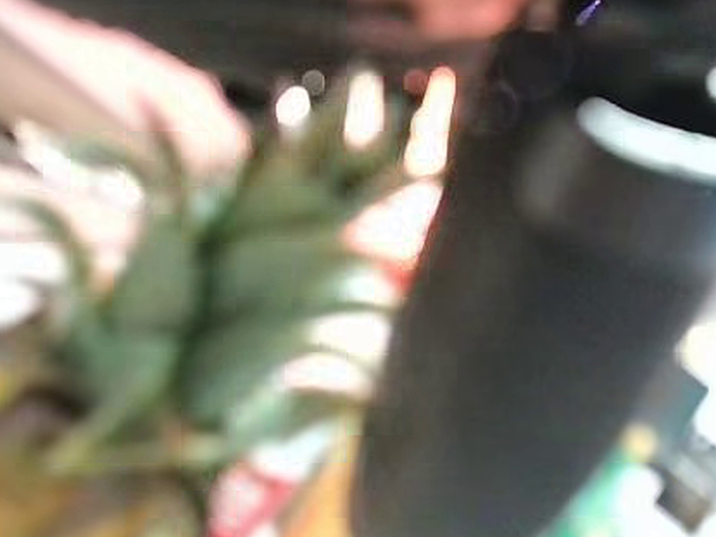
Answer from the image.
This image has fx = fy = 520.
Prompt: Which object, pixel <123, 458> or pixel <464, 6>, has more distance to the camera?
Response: pixel <123, 458>

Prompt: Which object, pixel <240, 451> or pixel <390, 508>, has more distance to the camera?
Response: pixel <240, 451>

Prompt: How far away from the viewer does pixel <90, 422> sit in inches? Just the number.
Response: 3.6

